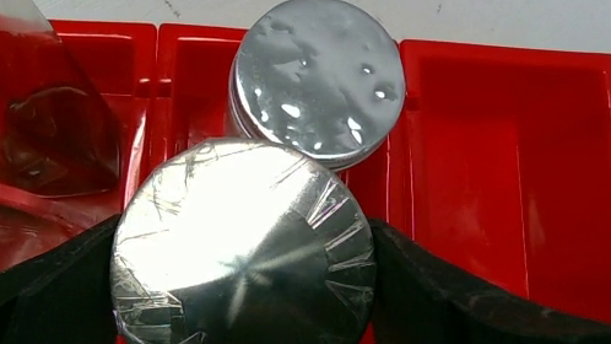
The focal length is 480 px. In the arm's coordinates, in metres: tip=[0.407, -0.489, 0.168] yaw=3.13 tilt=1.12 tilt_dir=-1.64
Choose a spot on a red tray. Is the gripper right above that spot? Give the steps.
Red tray: at (502, 165)
Spot straight below the gripper: (245, 227)
Offset right in the image ≈ 0.180 m
Offset up in the image ≈ 0.060 m
Image right, in the arm's axes = (cos(yaw), sin(yaw)) = (cos(3.13), sin(3.13)) = (-1.000, 0.012)
Image up, in the arm's axes = (-sin(yaw), cos(yaw)) = (-0.012, -1.000)
Move = offset right × image right + offset up × image up = 0.180 × (-1.000, 0.012) + 0.060 × (-0.012, -1.000) = (-0.181, -0.058) m
Goal = tip + move = (0.407, -0.489) + (-0.181, -0.058) = (0.226, -0.547) m
Distance to move = √((-0.181)² + (-0.058)²) = 0.190 m
Lined up (within 0.02 m)? 0.190 ≥ 0.02, so no
